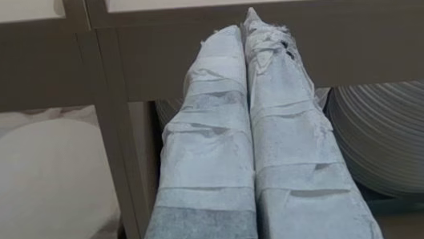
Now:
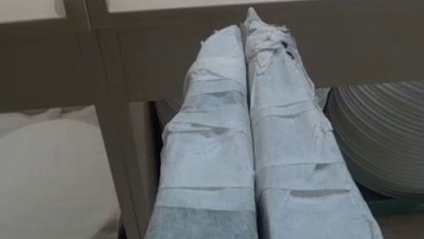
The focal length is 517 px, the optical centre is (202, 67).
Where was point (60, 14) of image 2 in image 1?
[59, 14]
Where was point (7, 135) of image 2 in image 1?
[7, 134]
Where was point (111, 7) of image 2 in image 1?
[111, 7]
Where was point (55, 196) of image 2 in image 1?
[55, 196]
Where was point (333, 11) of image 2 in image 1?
[333, 11]
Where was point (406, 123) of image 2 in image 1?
[406, 123]
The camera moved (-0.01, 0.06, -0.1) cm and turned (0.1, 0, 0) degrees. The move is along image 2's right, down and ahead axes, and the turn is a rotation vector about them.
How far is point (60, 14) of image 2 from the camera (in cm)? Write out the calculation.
Same point in image 1: (59, 14)
Lens distortion: small
Without the rotation = (59, 14) rotated by (-0.1, 0, 0) degrees = (59, 15)
Parallax in x = 59 - 60 = -1 px, too small to triangulate
Estimated depth ~ 35.7 cm
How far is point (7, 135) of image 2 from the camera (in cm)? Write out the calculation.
Same point in image 1: (7, 134)
Lens distortion: small
Without the rotation = (7, 134) rotated by (-0.1, 0, 0) degrees = (7, 135)
Parallax in x = 7 - 7 = 0 px, too small to triangulate
Estimated depth ~ 80.6 cm
